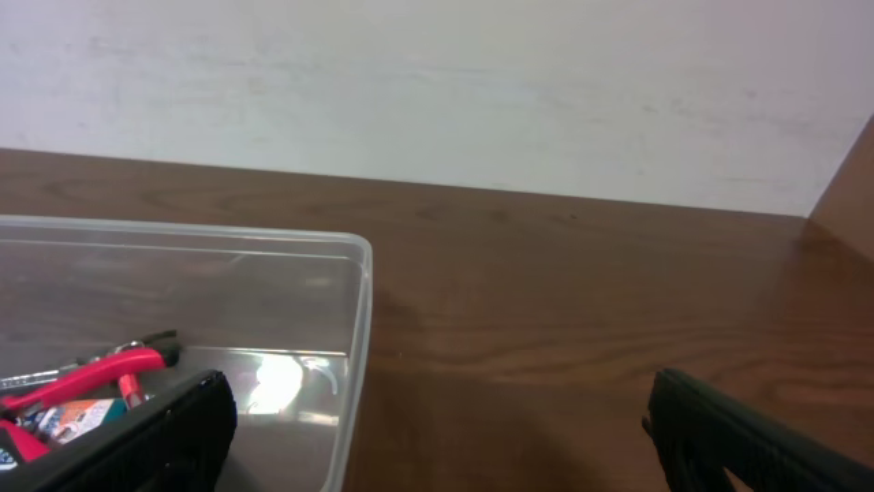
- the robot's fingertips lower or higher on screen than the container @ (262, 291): lower
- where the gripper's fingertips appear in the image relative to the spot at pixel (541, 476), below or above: above
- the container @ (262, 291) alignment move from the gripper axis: 11.6 cm left, 8.2 cm down
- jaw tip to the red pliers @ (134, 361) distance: 24.8 cm
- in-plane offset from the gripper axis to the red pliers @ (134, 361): 17.9 cm left, 10.2 cm down
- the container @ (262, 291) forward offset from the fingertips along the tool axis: 18.6 cm
